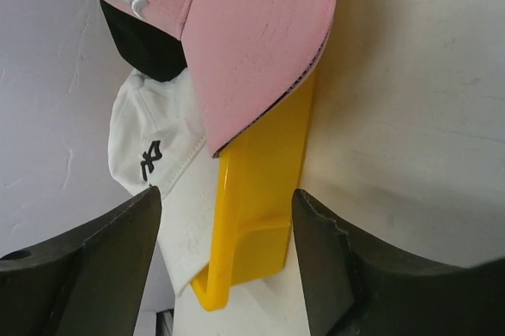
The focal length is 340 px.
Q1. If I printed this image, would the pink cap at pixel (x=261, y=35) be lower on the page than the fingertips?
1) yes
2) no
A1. 2

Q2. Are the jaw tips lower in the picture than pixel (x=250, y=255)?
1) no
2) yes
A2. 1

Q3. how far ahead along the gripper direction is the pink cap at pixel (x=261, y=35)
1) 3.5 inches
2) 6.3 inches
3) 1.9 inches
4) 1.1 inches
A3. 3

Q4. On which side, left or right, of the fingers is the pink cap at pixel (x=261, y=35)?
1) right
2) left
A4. 1

